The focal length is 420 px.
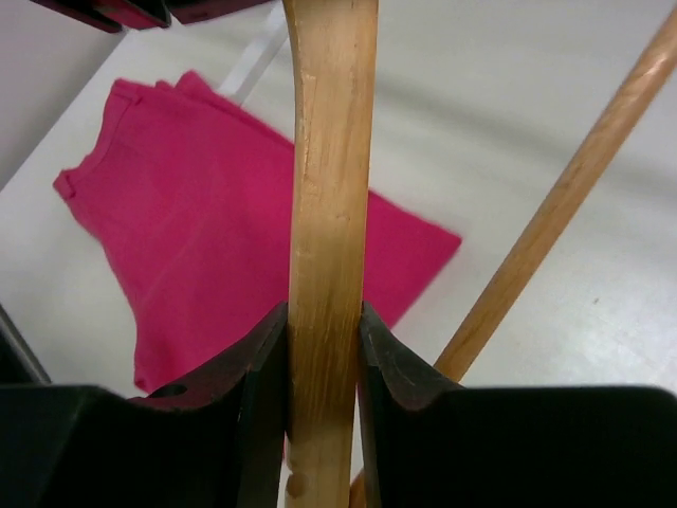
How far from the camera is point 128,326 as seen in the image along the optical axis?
1.543 feet

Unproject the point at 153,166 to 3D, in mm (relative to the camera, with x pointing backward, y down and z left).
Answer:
(-509, -111, 228)

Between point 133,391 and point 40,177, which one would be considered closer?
point 133,391

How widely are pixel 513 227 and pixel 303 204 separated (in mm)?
285

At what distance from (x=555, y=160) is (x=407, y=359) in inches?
13.20

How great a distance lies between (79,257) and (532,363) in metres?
0.545

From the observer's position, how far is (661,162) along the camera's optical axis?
0.327 metres

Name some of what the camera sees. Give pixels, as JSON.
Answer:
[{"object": "hanger", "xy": [328, 159]}]

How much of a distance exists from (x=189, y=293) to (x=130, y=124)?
0.840ft

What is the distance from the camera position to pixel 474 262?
35.4cm

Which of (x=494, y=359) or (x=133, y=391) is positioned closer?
(x=494, y=359)

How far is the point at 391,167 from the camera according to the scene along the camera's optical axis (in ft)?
1.370

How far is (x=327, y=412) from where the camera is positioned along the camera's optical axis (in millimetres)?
118

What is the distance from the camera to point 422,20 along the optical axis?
0.473 meters

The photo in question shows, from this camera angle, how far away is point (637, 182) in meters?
0.328

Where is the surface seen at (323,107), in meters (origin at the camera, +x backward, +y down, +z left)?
(-0.111, -0.040, 0.005)

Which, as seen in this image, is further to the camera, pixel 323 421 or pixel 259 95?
pixel 259 95

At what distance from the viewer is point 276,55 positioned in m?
0.543
